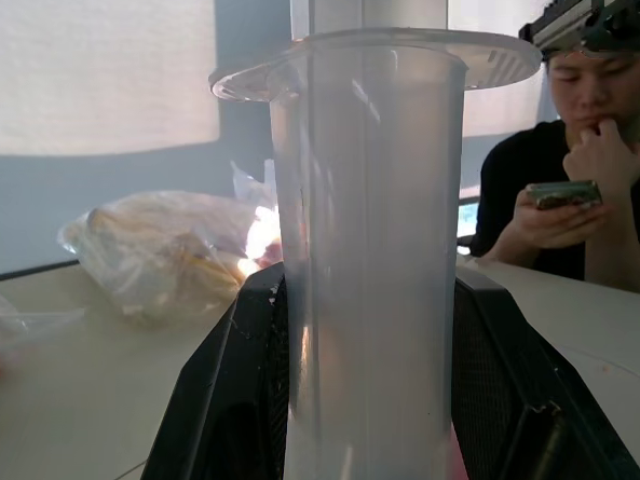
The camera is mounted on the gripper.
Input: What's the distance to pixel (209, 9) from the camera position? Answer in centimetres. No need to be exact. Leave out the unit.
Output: 85
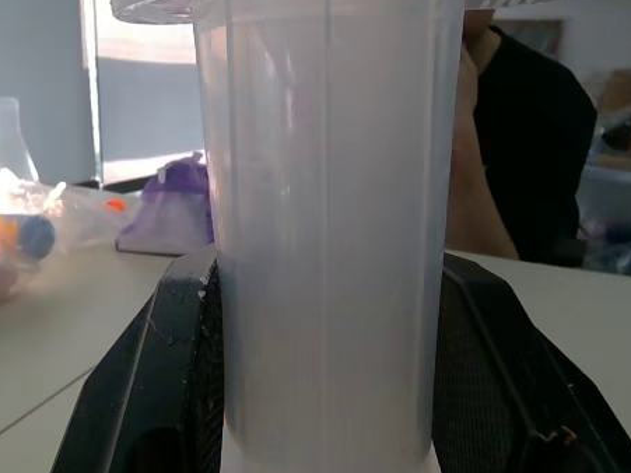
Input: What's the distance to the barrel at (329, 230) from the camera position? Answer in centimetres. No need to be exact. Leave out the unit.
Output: 7
